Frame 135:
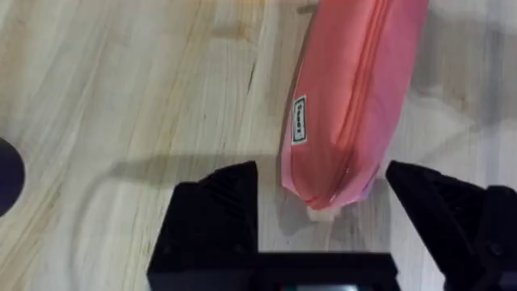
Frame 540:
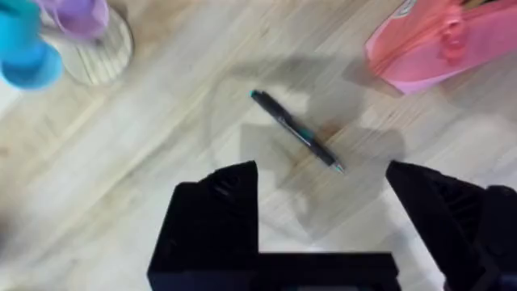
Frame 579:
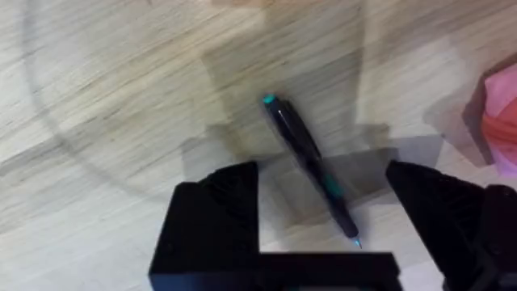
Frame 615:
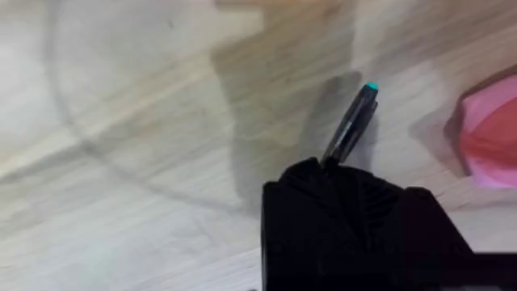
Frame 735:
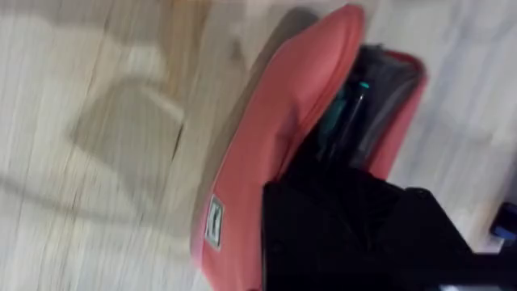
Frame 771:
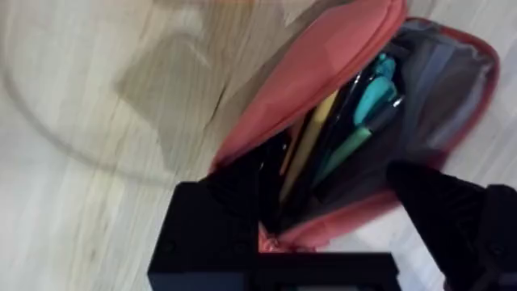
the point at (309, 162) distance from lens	22.6 cm
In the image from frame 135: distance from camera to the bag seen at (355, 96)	18.7 cm
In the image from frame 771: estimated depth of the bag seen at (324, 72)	18.4 cm
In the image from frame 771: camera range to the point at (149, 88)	21.7 cm
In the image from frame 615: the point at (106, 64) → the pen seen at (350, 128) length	16.4 cm
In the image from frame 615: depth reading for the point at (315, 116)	21.8 cm
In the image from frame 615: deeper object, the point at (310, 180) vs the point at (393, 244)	the point at (310, 180)
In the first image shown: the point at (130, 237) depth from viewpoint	24.5 cm
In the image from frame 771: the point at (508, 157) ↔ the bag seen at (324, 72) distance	26.9 cm
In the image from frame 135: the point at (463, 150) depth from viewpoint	28.5 cm
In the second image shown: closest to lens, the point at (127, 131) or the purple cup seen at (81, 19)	the purple cup seen at (81, 19)
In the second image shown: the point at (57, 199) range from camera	42.3 cm
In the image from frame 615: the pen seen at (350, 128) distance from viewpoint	18.4 cm
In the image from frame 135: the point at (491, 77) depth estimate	30.0 cm
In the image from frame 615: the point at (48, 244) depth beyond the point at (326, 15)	7.0 cm
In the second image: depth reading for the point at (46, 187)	42.3 cm
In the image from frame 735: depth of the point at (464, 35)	29.4 cm
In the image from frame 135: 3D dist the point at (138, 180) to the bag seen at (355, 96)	18.7 cm
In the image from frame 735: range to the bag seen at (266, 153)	17.3 cm
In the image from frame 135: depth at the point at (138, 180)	25.3 cm
